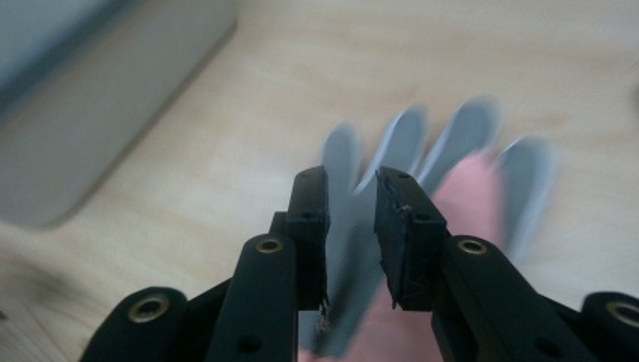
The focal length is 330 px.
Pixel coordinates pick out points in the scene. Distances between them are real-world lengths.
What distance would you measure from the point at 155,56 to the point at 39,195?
0.390 feet

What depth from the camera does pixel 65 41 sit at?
179 millimetres

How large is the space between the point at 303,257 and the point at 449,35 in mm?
246

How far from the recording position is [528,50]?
0.770 feet

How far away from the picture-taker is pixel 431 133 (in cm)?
21.1

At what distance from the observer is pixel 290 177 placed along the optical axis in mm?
211

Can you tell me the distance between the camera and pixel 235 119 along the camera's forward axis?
24.5 cm

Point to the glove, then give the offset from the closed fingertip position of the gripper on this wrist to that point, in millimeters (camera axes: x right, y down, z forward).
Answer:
(466, 174), offset (63, -12, 47)

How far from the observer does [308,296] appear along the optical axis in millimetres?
82

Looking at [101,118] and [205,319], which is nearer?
[205,319]

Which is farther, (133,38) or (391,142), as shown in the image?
(133,38)

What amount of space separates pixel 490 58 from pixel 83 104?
277mm

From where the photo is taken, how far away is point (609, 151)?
7.25 inches

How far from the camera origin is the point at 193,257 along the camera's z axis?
19.2cm

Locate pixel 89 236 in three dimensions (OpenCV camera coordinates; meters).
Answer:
(-0.149, 0.035, 0.211)

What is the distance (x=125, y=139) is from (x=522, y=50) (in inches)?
11.66

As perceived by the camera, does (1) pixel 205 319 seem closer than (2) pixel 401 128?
Yes

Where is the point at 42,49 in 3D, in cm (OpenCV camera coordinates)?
(-14.6, -7.0, 17.2)
